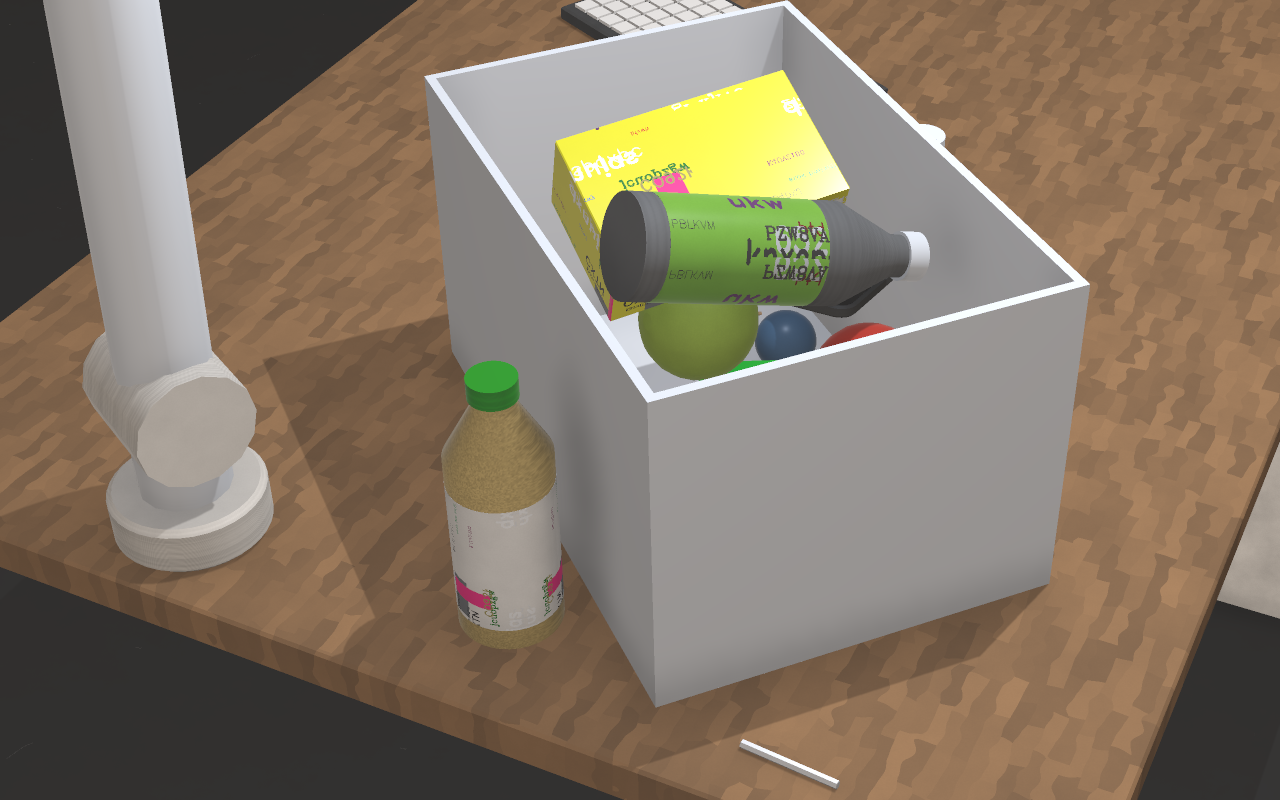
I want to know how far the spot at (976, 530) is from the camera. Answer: roughly 1.16 m
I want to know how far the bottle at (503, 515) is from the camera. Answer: roughly 1.11 m
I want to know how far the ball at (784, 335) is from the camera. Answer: roughly 1.36 m
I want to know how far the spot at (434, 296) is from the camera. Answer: roughly 1.47 m
